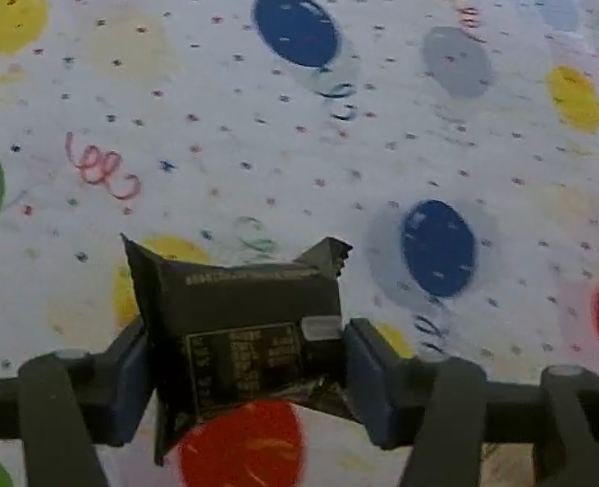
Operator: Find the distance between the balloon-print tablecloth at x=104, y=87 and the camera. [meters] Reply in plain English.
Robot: The z-distance from the camera to the balloon-print tablecloth at x=104, y=87 is 0.246 meters.
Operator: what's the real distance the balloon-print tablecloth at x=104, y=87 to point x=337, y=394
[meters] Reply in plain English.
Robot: Between the balloon-print tablecloth at x=104, y=87 and point x=337, y=394, the distance is 0.170 meters.
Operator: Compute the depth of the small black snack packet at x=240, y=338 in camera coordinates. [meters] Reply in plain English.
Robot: The small black snack packet at x=240, y=338 sits 0.140 meters from the camera.
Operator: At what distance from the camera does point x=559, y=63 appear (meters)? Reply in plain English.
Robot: The depth of point x=559, y=63 is 0.349 meters.
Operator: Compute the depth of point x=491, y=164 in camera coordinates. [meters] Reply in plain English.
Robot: From the lens, point x=491, y=164 is about 0.293 meters away.
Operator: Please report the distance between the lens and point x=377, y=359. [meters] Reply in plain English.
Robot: The estimated depth of point x=377, y=359 from the camera is 0.117 meters.
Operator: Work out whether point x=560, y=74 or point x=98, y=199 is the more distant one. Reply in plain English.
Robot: Of point x=560, y=74 and point x=98, y=199, the one sitting further away is point x=560, y=74.
